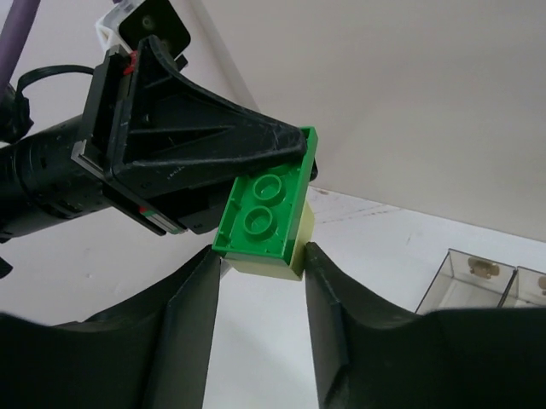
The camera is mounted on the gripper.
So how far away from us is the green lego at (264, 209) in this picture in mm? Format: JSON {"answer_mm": 134}
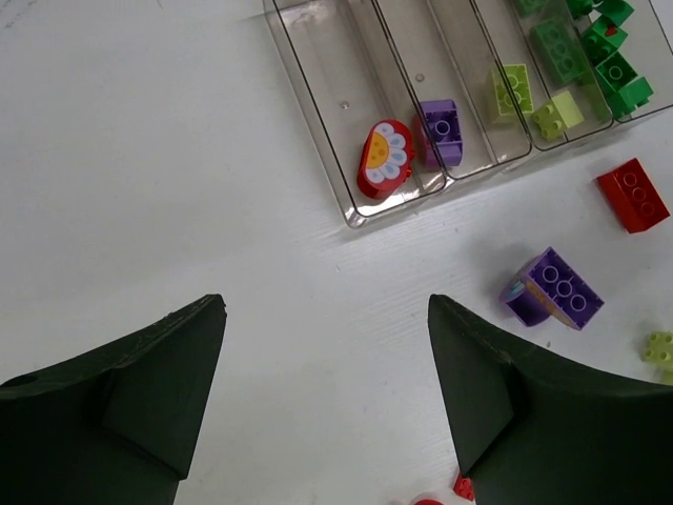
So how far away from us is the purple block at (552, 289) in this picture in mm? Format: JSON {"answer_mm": 333}
